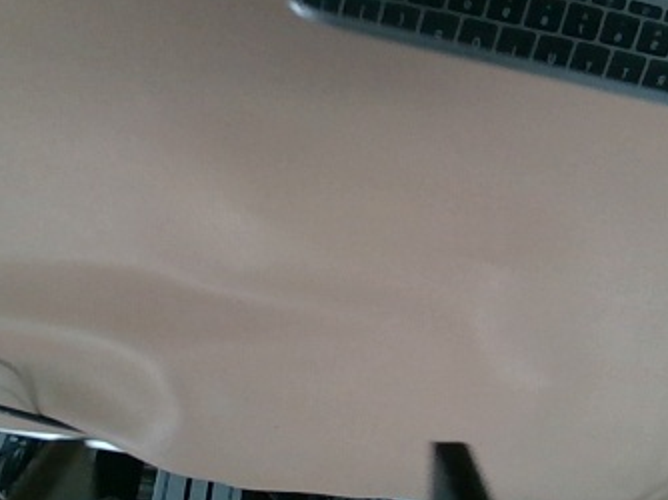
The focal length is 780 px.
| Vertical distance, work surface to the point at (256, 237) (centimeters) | 0 |
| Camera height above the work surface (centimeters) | 35 |
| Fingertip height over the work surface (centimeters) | 26 |
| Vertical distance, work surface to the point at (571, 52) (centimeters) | 4 |
